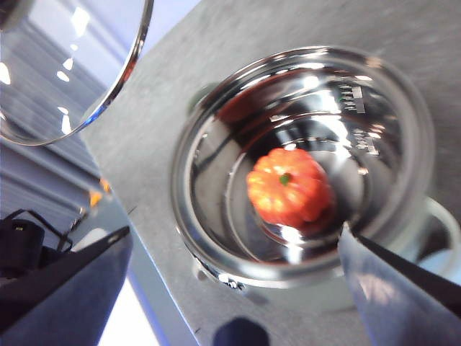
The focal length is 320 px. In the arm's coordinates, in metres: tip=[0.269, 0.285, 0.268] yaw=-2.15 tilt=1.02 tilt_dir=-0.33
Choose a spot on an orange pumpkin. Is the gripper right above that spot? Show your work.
Orange pumpkin: at (289, 187)
Spot straight below the gripper: (328, 330)
Gap right in the image ~ -0.002 m
Gap up in the image ~ 0.104 m
Image right, in the arm's axes = (cos(yaw), sin(yaw)) = (cos(-2.15), sin(-2.15)) = (-0.547, -0.837)
Image up, in the arm's axes = (-sin(yaw), cos(yaw)) = (0.837, -0.547)
Move = gap right * image right + gap up * image up = -0.002 * (-0.547, -0.837) + 0.104 * (0.837, -0.547) = (0.088, -0.055) m
Goal = tip + move = (0.269, 0.285) + (0.088, -0.055) = (0.357, 0.230) m
Distance to move = sqrt(0.088**2 + (-0.055)**2) = 0.104 m
Lined up (within 0.02 m)? 0.104 >= 0.02, so no
